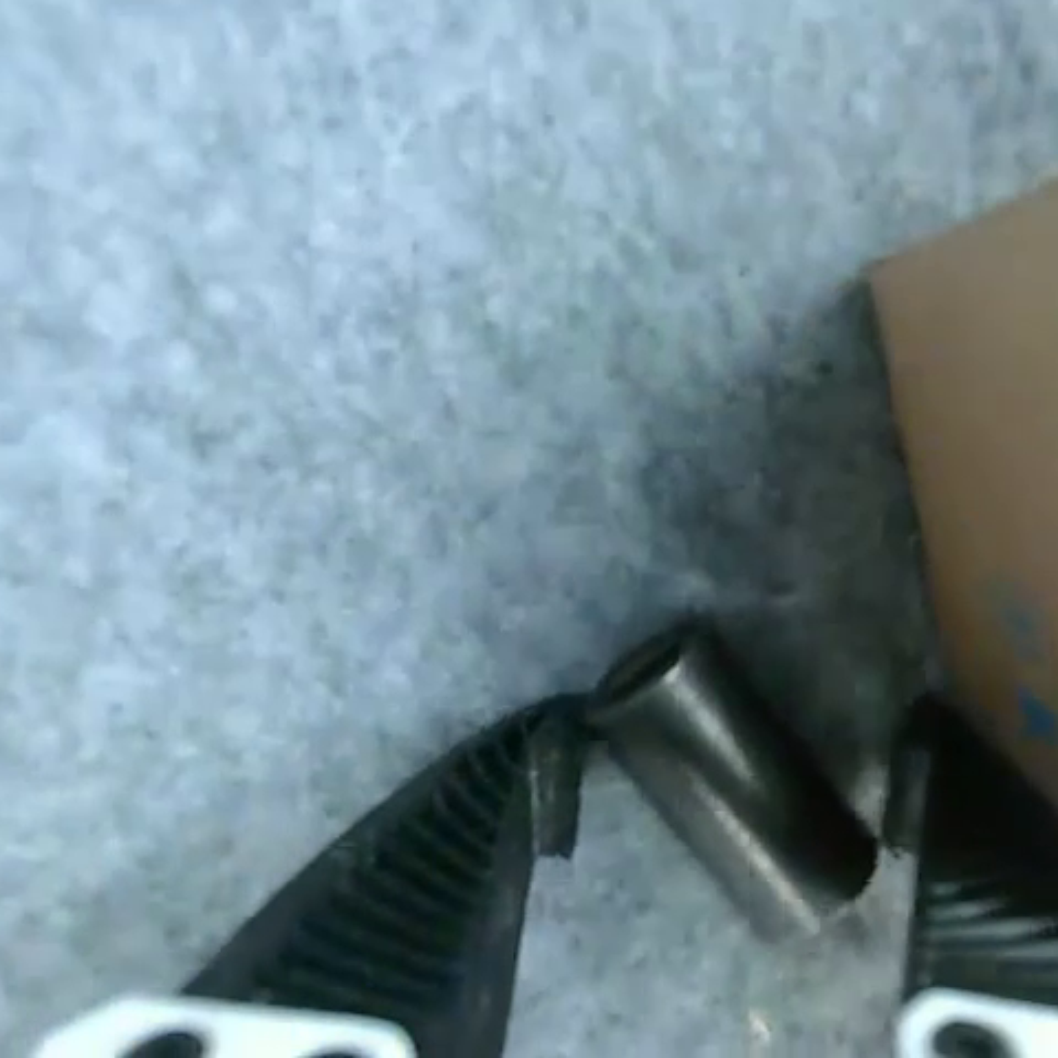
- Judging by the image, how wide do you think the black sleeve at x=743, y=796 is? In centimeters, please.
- 1.6 cm
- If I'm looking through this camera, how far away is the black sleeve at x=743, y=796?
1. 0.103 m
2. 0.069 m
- 1
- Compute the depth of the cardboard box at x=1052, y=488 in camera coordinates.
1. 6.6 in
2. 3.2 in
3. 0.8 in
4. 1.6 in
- 2
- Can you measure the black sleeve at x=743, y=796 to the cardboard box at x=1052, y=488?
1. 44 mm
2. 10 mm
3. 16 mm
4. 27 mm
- 1
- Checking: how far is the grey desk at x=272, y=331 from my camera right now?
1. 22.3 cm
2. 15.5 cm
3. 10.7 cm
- 3
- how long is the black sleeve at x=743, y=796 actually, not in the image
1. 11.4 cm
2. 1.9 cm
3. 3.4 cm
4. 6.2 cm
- 3
